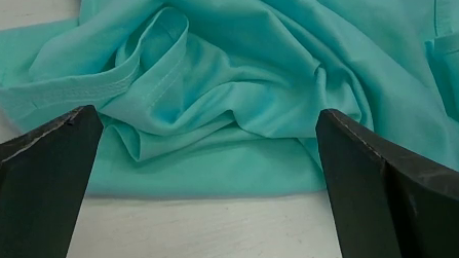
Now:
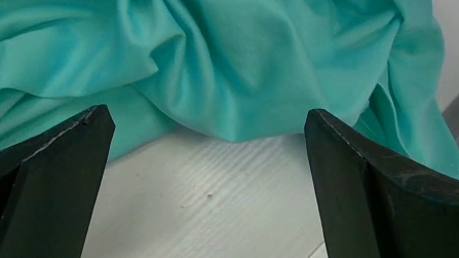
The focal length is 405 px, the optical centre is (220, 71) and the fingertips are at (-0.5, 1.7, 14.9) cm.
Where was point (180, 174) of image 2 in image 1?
[319, 229]
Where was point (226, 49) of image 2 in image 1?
[389, 134]
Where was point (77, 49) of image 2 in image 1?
[273, 105]
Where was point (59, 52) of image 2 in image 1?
[262, 102]
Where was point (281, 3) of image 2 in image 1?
[441, 115]
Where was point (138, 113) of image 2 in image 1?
[300, 166]
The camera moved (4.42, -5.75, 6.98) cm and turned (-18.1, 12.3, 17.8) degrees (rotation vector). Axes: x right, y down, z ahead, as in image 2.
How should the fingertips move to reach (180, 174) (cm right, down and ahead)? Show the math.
Same point in image 1: (319, 229)
Lens distortion: small
With the camera's turn undone = (319, 229) rotated by (18.1, -12.3, -17.8) degrees = (248, 71)
Parallax in y = 71 - 174 = -103 px
Pixels from centre = 71 - 71 = 0 px
Depth = (focal length · move down - pixels from centre · move ahead) / parallax = (405 · (-5.75) - 0 · 6.98) / (-103) = (-2328.75 - 0) / (-103) = -2328.75 / (-103) = 22.6 cm
Right of the camera = (x - centre x) · depth / focal length = (180 - 220) · 22.6 / 405 = -2.2 cm
Down from the camera = (y - centre y) · depth / focal length = (174 - 71) · 22.6 / 405 = 5.7 cm
From the fingertips = (right, down, depth) - fingertips = (-2.2, 5.7, 22.6) - (-0.5, 1.7, 14.9) = (-1.7, 4.0, 7.7) cm
Between the fingers? no
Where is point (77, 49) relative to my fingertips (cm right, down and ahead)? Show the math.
Same point in image 1: (273, 105)
Lens distortion: small
With the camera's turn undone = (273, 105) rotated by (18.1, -12.3, -17.8) degrees = (174, -28)
Parallax in x = 174 - 77 = 97 px
Pixels from centre = 174 - 220 = -46 px
Depth = (focal length · move right - pixels from centre · move ahead) / parallax = (405 · 4.42 - (-46) · 6.98) / 97 = (1790.1 - (-321.08)) / 97 = 2111.18 / 97 = 21.8 cm
Right of the camera = (x - centre x) · depth / focal length = (77 - 220) · 21.8 / 405 = -7.7 cm
Down from the camera = (y - centre y) · depth / focal length = (49 - 71) · 21.8 / 405 = -1.2 cm
From the fingertips = (right, down, depth) - fingertips = (-7.7, -1.2, 21.8) - (-0.5, 1.7, 14.9) = (-7.2, -2.9, 6.9) cm
Between the fingers? no
